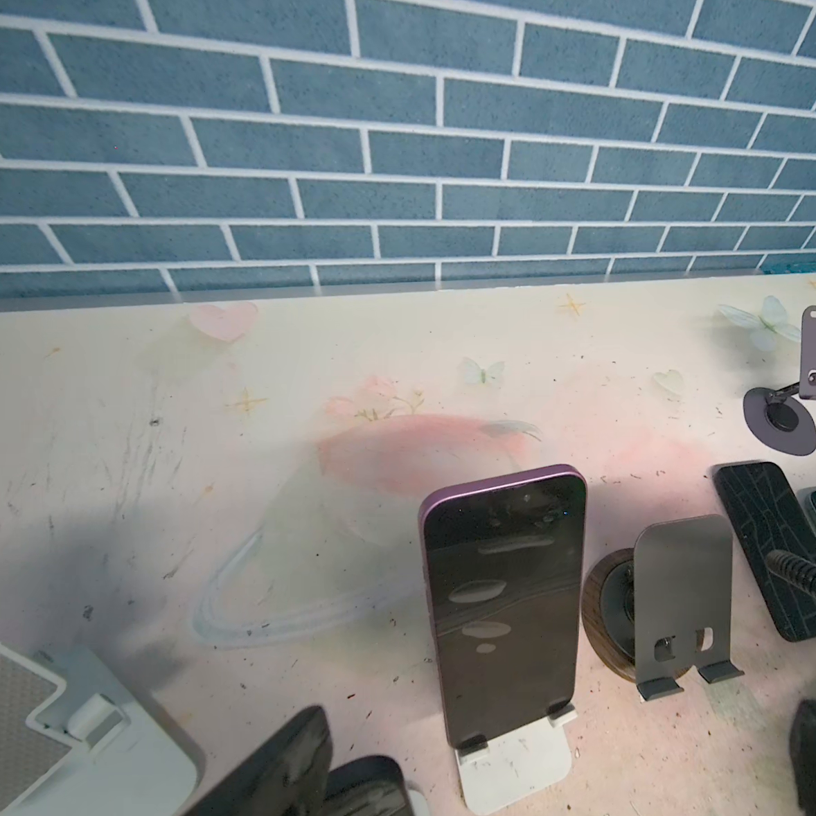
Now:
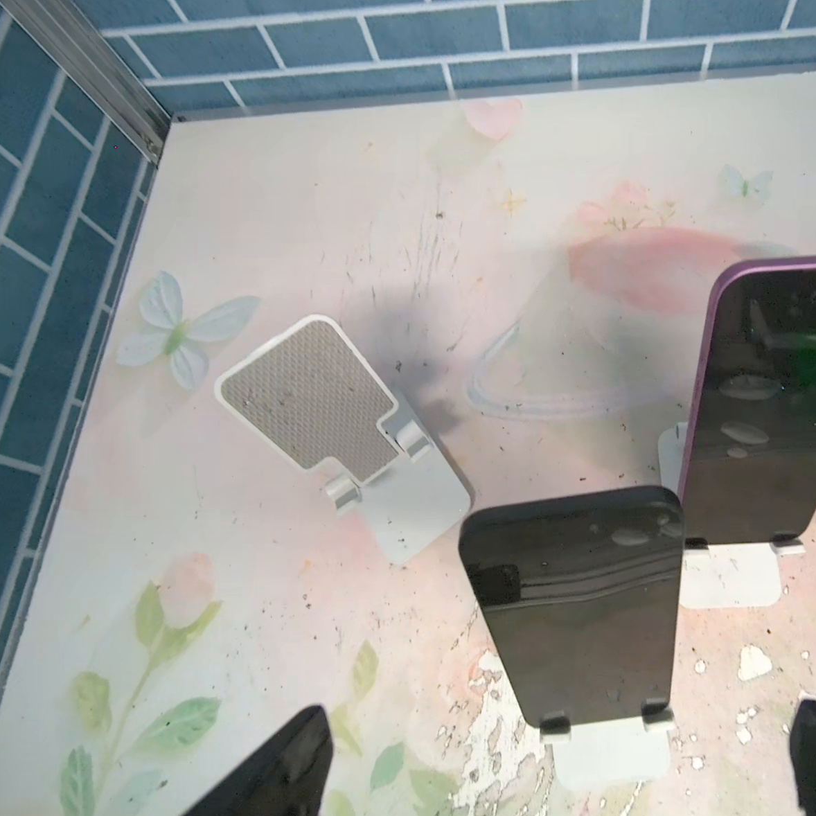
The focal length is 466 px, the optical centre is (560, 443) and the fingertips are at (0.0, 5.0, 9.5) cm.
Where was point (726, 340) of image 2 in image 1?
[442, 558]
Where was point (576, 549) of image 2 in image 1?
out of view
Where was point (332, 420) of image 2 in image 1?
out of view
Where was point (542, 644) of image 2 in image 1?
out of view
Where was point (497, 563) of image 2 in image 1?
out of view
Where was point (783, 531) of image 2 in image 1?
[556, 700]
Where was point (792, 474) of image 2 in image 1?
[542, 653]
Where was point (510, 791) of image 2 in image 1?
out of view
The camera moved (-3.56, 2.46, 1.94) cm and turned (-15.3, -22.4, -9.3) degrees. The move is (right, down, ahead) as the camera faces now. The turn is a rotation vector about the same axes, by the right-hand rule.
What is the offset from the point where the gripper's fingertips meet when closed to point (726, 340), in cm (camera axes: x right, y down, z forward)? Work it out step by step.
Same point in image 1: (442, 558)
Lens distortion: small
Corrected for the turn = (442, 558) rotated by (15.3, 22.4, 9.3) degrees = (622, 424)
Parallax in x = 622 − 726 = -104 px
Pixels from centre = 622 − 560 = 62 px
Depth = (focal length × move right − pixels from centre × move ahead) ÷ parallax = (466 × (-3.56) − 62 × 1.94) ÷ (-104) = (-1658.96 − 120.28) ÷ (-104) = -1779.24 ÷ (-104) = 17.1 cm
Right of the camera ≈ 6.1 cm
Down from the camera ≈ -3.6 cm
Offset = (right, down, depth) − fingertips = (6.1, -3.6, 17.1) − (0.0, 5.0, 9.5) = (6.1, -8.6, 7.6) cm
Between the fingers? no
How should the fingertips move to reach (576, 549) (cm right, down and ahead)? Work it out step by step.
Same point in image 1: out of view, so can't triangulate
Estimated depth ≈ 14.6 cm
Right of the camera ≈ 0.5 cm
Down from the camera ≈ 3.1 cm
Offset = (right, down, depth) − fingertips = (0.5, 3.1, 14.6) − (0.0, 5.0, 9.5) = (0.5, -1.9, 5.1) cm
Between the fingers? no
